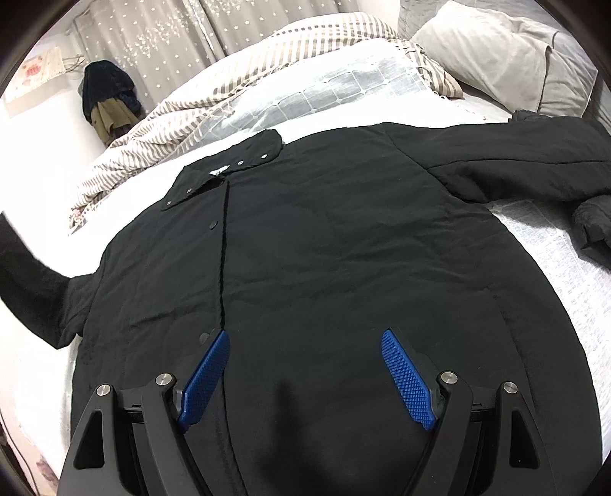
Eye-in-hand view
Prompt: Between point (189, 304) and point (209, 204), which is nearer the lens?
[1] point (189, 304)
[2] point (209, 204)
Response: [1] point (189, 304)

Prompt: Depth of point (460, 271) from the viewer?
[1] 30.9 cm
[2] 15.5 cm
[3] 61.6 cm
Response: [2] 15.5 cm

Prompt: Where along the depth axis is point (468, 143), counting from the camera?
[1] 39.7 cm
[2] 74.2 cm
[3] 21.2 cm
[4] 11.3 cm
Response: [3] 21.2 cm

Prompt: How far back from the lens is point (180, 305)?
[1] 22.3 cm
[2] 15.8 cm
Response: [1] 22.3 cm

